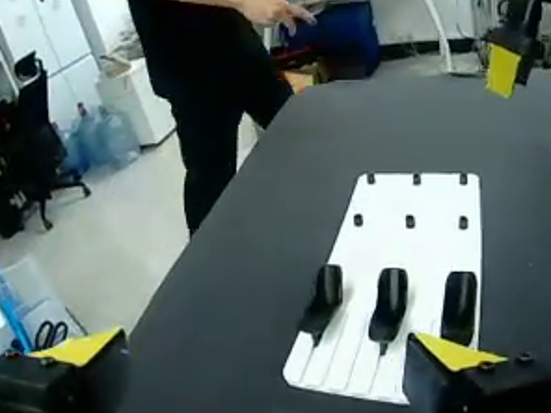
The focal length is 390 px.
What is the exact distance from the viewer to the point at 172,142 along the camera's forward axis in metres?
2.918

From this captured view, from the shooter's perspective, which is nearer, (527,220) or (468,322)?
(468,322)

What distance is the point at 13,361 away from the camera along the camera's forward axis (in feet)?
0.240

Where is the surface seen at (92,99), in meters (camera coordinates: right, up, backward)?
(-1.655, 0.955, -3.181)

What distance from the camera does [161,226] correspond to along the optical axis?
6.700 feet

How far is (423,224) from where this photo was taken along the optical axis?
1.363 ft

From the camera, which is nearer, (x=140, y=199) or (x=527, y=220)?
(x=527, y=220)

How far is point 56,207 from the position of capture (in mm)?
2620

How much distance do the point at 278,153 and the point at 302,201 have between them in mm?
155

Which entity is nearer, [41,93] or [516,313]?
[516,313]

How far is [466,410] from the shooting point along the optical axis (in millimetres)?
72

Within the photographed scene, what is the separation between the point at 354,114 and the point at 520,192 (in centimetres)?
35.5

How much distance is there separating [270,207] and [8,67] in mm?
3030

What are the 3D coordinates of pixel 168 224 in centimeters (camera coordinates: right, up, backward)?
(-56.7, -9.6, -203.4)

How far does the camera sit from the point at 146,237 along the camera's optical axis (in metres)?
1.999

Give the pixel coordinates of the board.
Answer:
[393, 263]

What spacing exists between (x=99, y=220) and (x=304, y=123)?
1955mm

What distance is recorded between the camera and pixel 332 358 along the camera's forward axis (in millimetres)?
318
